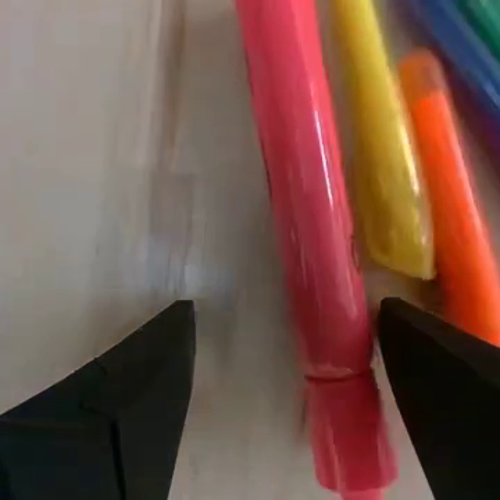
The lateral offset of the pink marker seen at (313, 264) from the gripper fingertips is 2 millimetres right.
